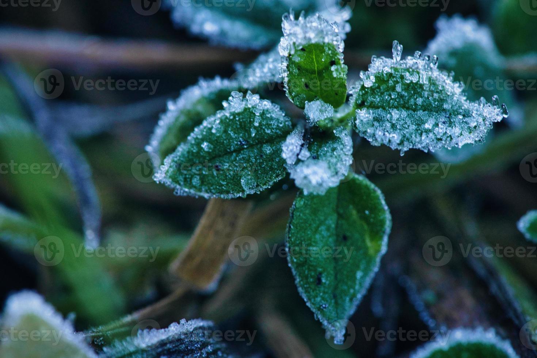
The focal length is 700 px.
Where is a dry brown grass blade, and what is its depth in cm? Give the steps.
Pixel: (210, 242)
Edges: (188, 282), (236, 200)
Size in pixels = sqrt((236 - 188)^2 + (282 - 200)^2) = 95 px
Real size ≈ 1.1 cm
Distance = focal length * real size / size in pixels = 700 * 1.1 / 95 = 8.1 cm
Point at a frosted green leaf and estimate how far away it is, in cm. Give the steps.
Pixel: (336, 248)
Edges: (327, 334), (353, 174)
Size in pixels = sqrt((353 - 327)^2 + (334 - 174)^2) = 162 px
Real size ≈ 1.6 cm
Distance = focal length * real size / size in pixels = 700 * 1.6 / 162 = 6.9 cm
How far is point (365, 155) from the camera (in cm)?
9.6
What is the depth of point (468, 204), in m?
0.099
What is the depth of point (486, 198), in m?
0.102
